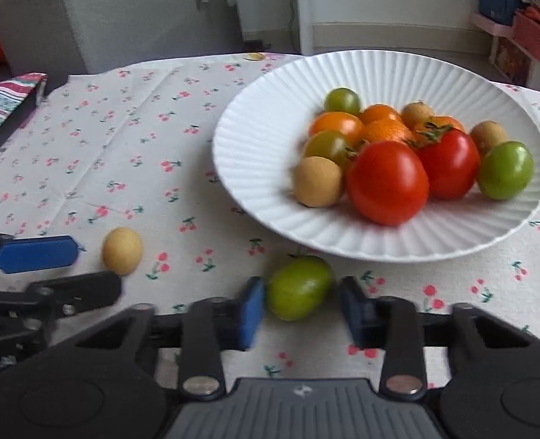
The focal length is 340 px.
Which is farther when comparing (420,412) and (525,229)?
(525,229)

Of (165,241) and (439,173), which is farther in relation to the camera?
(165,241)

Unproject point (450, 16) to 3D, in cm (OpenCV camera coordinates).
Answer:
(65.3, -75.3, 98.2)

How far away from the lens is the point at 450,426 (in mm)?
42

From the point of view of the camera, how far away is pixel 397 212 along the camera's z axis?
0.486 feet

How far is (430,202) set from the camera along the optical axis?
17.5 centimetres

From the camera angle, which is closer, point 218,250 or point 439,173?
point 439,173

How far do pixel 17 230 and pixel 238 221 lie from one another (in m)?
0.198

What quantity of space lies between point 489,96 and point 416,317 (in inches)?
8.19

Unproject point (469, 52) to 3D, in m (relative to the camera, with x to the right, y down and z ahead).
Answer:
(0.759, -0.646, 1.049)

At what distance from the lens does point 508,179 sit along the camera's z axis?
13.8 cm

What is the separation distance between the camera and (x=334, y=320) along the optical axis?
158mm

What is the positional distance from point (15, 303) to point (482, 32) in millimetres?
1449

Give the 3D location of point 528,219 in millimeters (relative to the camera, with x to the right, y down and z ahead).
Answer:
(118, 1, 125)

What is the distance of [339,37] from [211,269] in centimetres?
120.1

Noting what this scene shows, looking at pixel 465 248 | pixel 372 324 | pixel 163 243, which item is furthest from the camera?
pixel 163 243

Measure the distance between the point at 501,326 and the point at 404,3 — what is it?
129.1cm

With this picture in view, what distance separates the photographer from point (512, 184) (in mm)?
138

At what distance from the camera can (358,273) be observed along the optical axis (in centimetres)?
17.2

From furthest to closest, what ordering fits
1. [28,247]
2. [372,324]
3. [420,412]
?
1. [28,247]
2. [372,324]
3. [420,412]

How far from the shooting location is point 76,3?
0.348 meters

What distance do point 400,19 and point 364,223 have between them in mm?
1224

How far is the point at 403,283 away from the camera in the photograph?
163 millimetres
